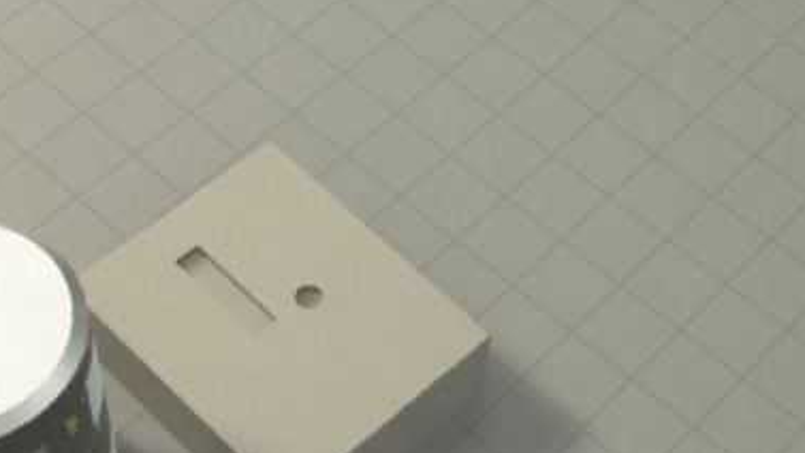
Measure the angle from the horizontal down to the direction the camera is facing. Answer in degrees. 55°.
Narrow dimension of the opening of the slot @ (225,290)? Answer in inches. 0.4 inches.
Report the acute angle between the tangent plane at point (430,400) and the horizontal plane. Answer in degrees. 89°.
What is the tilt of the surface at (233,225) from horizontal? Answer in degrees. 0°.
